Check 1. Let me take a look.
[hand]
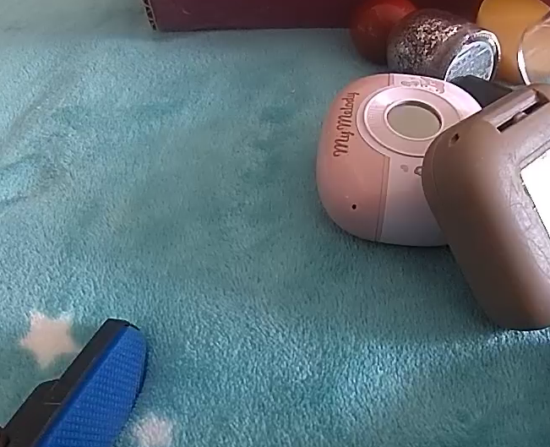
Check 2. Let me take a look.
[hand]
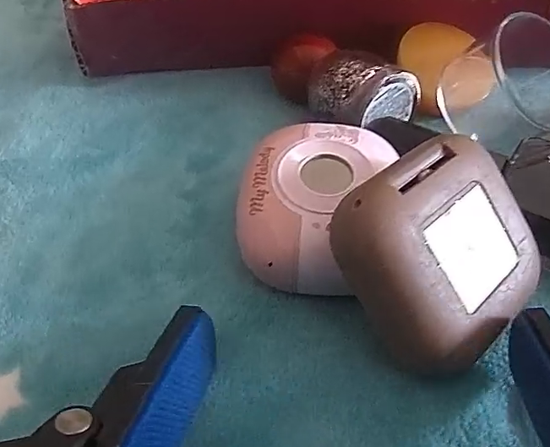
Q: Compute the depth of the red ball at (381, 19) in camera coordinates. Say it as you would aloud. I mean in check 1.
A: Seventeen centimetres
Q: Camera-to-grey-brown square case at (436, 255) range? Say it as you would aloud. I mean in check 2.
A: Ten centimetres
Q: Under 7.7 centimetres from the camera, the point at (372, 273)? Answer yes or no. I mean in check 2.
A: No
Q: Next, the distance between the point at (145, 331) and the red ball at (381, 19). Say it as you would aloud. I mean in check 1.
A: Twelve centimetres
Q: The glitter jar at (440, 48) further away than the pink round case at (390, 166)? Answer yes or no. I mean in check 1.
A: Yes
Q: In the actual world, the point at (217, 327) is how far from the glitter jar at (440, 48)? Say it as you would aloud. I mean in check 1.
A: Ten centimetres
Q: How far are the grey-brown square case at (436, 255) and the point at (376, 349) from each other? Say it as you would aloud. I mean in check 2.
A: Three centimetres
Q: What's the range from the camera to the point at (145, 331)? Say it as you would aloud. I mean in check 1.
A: Twelve centimetres
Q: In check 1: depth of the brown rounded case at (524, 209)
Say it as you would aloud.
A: Nine centimetres
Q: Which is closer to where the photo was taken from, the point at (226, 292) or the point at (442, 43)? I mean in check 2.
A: The point at (226, 292)
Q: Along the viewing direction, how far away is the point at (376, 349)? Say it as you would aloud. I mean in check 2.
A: Twelve centimetres
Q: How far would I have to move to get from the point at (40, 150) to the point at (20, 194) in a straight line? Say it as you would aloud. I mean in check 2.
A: Two centimetres
